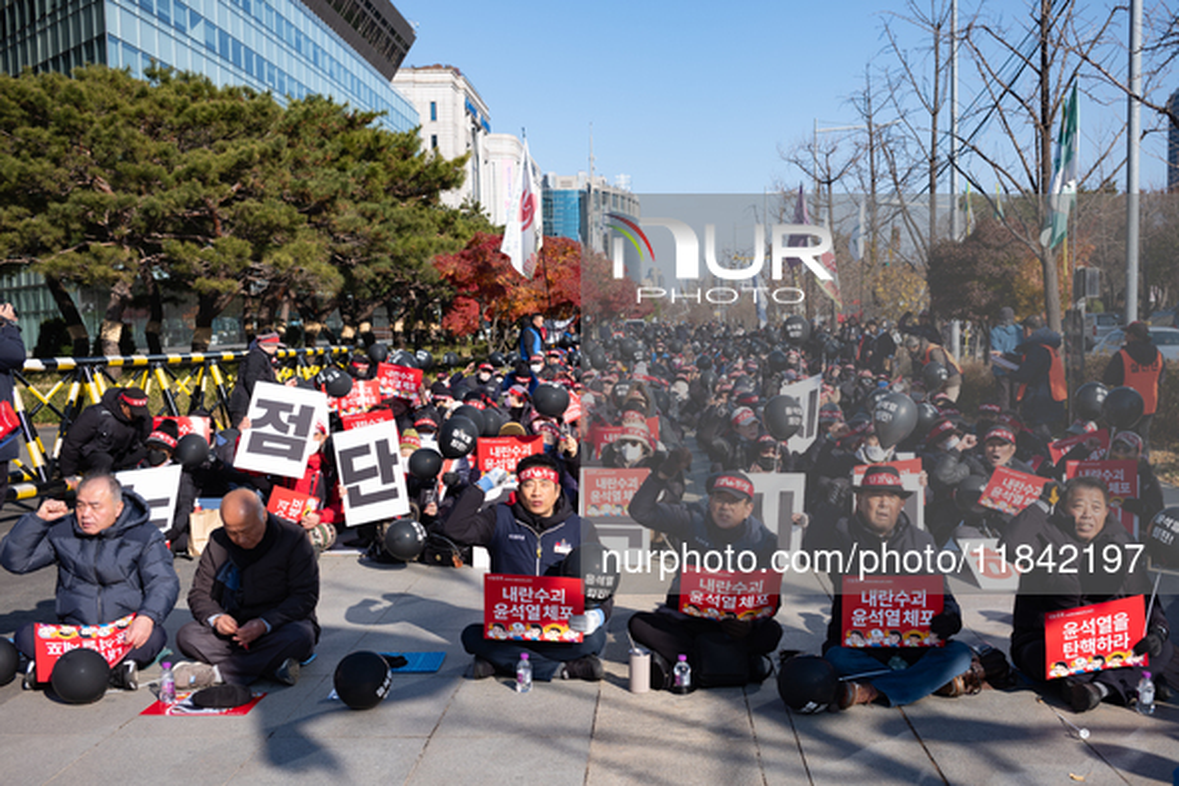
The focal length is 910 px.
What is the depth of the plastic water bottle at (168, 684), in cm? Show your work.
Edges: (167, 660), (167, 704)
Actual span: about 24.5 cm
Span in the image = 704 - 660 = 44 px
Distance from the camera = focal length * actual span / span in the image = 910 * 24.5 / 44 = 506.7 cm
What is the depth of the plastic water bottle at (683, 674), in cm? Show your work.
Edges: (682, 653), (682, 694)
Actual span: about 23.3 cm
Span in the image = 694 - 653 = 41 px
Distance from the camera = focal length * actual span / span in the image = 910 * 23.3 / 41 = 517.1 cm
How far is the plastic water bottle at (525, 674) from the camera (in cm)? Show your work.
Edges: (524, 651), (524, 692)
Actual span: about 23.9 cm
Span in the image = 692 - 651 = 41 px
Distance from the camera = focal length * actual span / span in the image = 910 * 23.9 / 41 = 530.5 cm
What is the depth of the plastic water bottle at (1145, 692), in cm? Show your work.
Edges: (1145, 670), (1145, 714)
Actual span: about 23.4 cm
Span in the image = 714 - 670 = 44 px
Distance from the camera = focal length * actual span / span in the image = 910 * 23.4 / 44 = 484.0 cm
